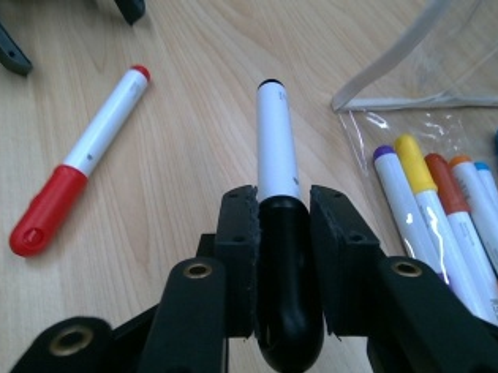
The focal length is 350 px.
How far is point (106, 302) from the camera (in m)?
0.161
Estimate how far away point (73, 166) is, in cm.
17.8
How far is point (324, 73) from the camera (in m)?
0.276
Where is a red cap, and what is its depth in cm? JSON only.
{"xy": [32, 234], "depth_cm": 15.9}
